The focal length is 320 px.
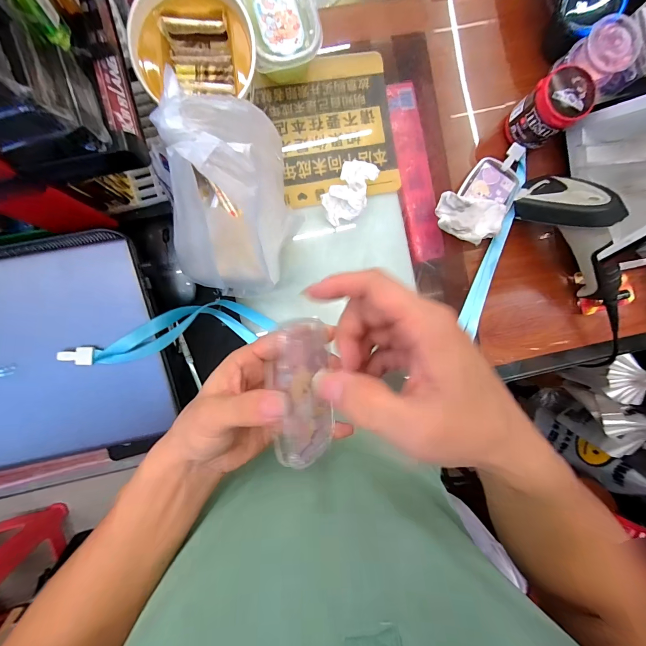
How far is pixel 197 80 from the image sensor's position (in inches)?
14.56

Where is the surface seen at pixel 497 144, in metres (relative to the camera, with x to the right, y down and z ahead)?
(0.245, -0.251, 0.445)

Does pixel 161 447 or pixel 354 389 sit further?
pixel 161 447

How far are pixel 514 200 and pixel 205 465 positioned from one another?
0.49 m

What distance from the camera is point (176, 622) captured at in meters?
0.18

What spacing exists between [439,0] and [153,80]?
0.39 m

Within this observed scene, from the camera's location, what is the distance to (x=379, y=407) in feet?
0.48

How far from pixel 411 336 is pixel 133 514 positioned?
24.8 cm

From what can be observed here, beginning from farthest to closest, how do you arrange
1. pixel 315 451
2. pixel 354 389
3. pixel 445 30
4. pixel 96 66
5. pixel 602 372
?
1. pixel 602 372
2. pixel 445 30
3. pixel 96 66
4. pixel 315 451
5. pixel 354 389

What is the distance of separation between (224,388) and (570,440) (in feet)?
3.91

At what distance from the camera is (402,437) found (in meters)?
0.14

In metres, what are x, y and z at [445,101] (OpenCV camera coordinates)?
(0.169, -0.305, 0.438)

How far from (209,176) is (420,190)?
39.0 cm

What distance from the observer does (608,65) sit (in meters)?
0.36

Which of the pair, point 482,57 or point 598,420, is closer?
point 482,57

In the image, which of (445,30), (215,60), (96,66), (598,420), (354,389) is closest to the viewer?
(354,389)

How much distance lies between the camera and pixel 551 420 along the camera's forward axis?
3.548 feet

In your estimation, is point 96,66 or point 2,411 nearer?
point 96,66

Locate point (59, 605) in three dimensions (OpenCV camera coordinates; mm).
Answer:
(-190, 204, 229)

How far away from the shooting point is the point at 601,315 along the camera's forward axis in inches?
17.90

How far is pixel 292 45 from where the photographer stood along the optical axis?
0.37 m

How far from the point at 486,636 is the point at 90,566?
0.27 metres

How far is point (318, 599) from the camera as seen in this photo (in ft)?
0.60
